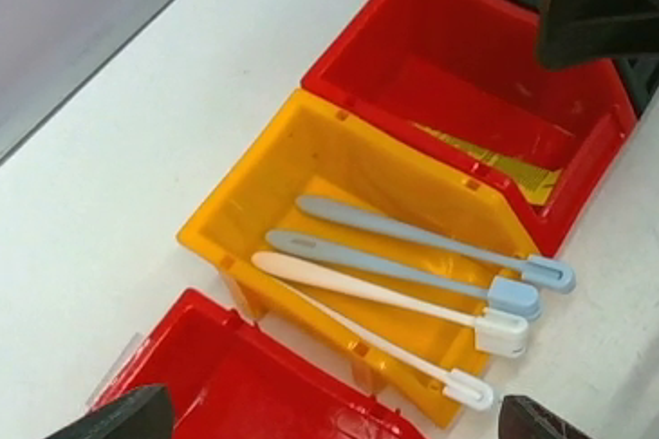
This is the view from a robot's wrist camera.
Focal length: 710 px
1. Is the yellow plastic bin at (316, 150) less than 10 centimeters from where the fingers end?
No
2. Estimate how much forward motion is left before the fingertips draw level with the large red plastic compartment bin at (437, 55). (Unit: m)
About 0.388 meters
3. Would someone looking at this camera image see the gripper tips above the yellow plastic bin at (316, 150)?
No
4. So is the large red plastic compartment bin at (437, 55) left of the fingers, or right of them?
Right
